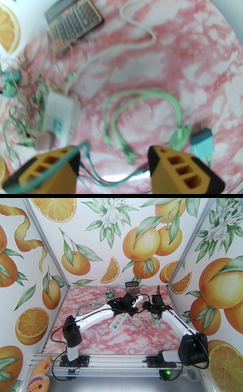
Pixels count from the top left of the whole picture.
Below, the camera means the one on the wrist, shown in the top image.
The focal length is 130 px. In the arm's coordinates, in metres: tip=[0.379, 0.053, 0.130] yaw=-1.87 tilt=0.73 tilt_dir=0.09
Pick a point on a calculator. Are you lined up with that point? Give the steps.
Calculator: pixel (73, 20)
Going straight down, the gripper lands at: (139, 133)
Error right in the image ≈ -0.137 m
Error up in the image ≈ 0.258 m
Image right, in the arm's axes = (cos(yaw), sin(yaw)) = (cos(-1.87), sin(-1.87)) = (-0.295, -0.956)
Image up, in the arm's axes = (-sin(yaw), cos(yaw)) = (0.956, -0.295)
Move = error right · image right + error up · image up = -0.137 · (-0.295, -0.956) + 0.258 · (0.956, -0.295) = (0.287, 0.055) m
Goal = tip + move = (0.379, 0.053) + (0.287, 0.055) = (0.666, 0.108) m
Distance to move = √(0.287² + 0.055²) = 0.292 m
Lined up (within 0.02 m)? 0.292 ≥ 0.02, so no
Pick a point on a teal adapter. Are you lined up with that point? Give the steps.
Teal adapter: pixel (202, 141)
Going straight down, the gripper lands at: (139, 133)
Error right in the image ≈ 0.107 m
Error up in the image ≈ -0.018 m
Image right, in the arm's axes = (cos(yaw), sin(yaw)) = (cos(-1.87), sin(-1.87)) = (-0.295, -0.956)
Image up, in the arm's axes = (-sin(yaw), cos(yaw)) = (0.956, -0.295)
Move = error right · image right + error up · image up = 0.107 · (-0.295, -0.956) + (-0.018) · (0.956, -0.295) = (-0.049, -0.097) m
Goal = tip + move = (0.379, 0.053) + (-0.049, -0.097) = (0.330, -0.044) m
Distance to move = √((-0.049)² + (-0.097)²) = 0.109 m
Lined up (within 0.02 m)? 0.109 ≥ 0.02, so no
